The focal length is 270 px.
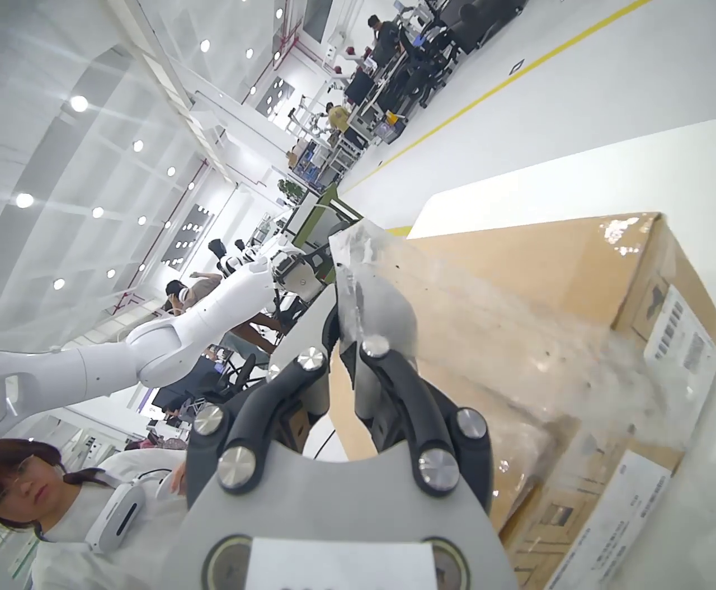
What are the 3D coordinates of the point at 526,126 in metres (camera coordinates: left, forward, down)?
(-1.107, 1.548, -0.958)

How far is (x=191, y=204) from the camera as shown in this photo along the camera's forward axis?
5896mm

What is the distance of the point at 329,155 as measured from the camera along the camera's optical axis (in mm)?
5176

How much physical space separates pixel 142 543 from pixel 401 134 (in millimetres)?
4463

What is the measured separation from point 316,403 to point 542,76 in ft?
8.165

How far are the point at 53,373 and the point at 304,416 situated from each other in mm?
523

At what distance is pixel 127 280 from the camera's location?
19.055 ft

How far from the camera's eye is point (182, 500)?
68.8cm

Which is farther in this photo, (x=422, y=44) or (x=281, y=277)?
(x=422, y=44)

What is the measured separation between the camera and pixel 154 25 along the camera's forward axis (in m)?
3.135

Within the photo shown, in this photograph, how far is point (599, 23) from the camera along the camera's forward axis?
4.428ft

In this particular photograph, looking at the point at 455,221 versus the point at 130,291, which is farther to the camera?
the point at 130,291

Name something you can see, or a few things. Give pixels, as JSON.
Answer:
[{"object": "box", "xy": [531, 270]}]

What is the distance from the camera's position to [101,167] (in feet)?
12.703

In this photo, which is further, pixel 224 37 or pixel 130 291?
pixel 130 291

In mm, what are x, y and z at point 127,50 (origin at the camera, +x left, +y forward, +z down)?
(2826, 3149, -3018)

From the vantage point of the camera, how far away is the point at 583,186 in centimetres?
33.7

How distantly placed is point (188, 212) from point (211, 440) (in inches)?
275.63
